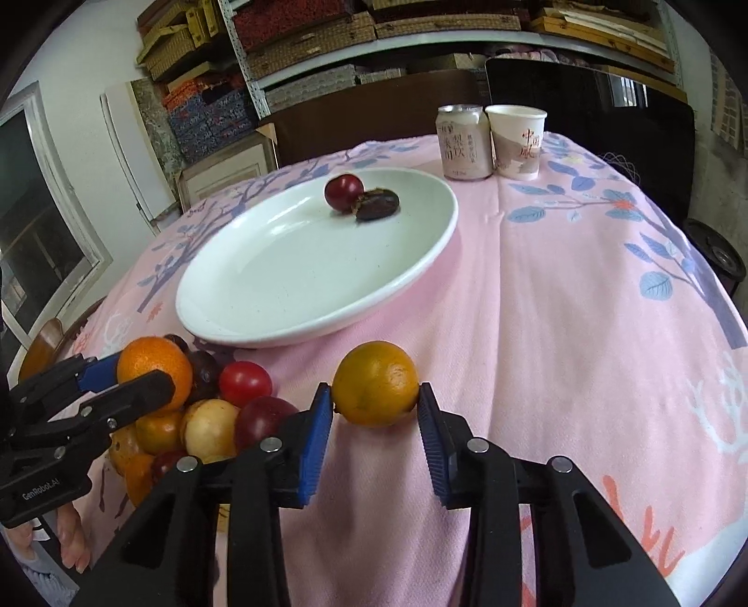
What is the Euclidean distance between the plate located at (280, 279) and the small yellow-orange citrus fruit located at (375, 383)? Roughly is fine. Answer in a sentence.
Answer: As the crow flies, the plate located at (280, 279) to the small yellow-orange citrus fruit located at (375, 383) is 16 cm.
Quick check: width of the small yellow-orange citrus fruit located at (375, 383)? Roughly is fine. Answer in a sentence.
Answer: The small yellow-orange citrus fruit located at (375, 383) has a width of 4 cm.
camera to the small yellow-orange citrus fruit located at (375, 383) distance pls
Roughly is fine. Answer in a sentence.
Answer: Judging by eye, the small yellow-orange citrus fruit located at (375, 383) is 11 cm from the camera.
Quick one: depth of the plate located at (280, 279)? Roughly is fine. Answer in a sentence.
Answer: Relative to the camera, the plate located at (280, 279) sits at a depth of 23 cm.
